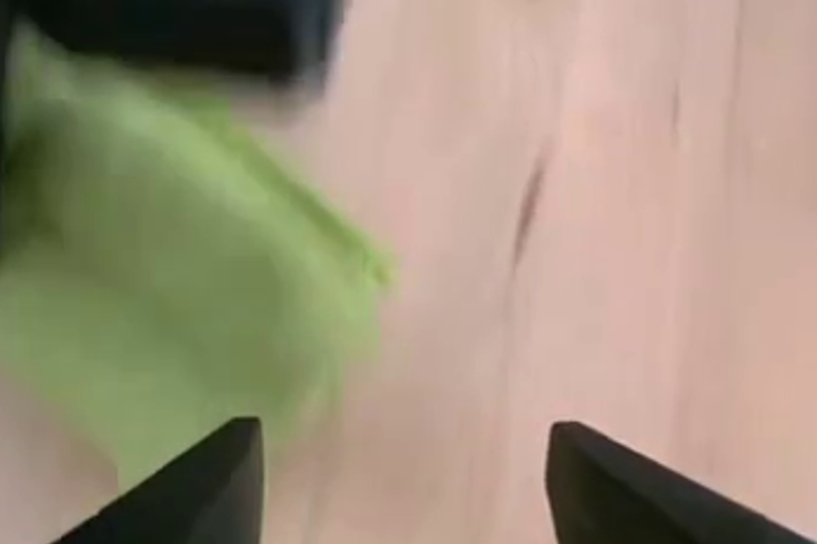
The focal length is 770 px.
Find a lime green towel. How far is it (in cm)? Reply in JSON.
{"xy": [173, 300], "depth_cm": 18.3}
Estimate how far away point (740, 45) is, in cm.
21.0
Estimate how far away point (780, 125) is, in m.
0.21
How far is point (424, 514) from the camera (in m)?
0.19
